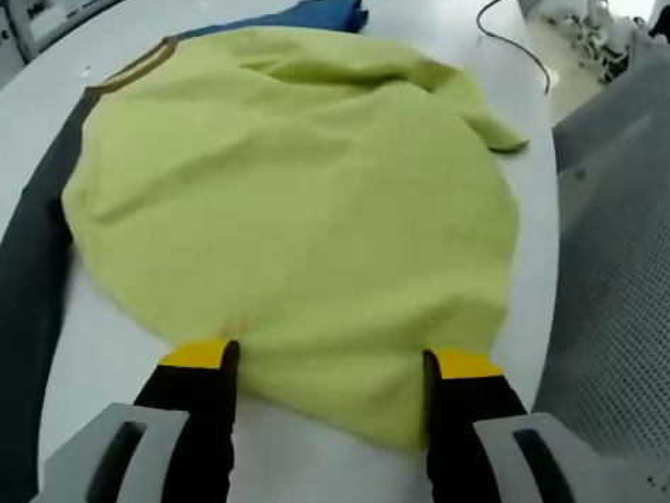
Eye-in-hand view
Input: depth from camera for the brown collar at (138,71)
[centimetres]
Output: 23.8 cm.
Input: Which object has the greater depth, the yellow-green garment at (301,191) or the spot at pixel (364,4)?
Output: The spot at pixel (364,4).
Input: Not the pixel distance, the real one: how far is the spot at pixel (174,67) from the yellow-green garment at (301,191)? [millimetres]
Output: 227 mm.
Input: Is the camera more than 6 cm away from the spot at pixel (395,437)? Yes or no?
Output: Yes.
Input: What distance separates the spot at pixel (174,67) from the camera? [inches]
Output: 9.4 in.
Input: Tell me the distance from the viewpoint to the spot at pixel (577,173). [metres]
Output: 0.197 m.
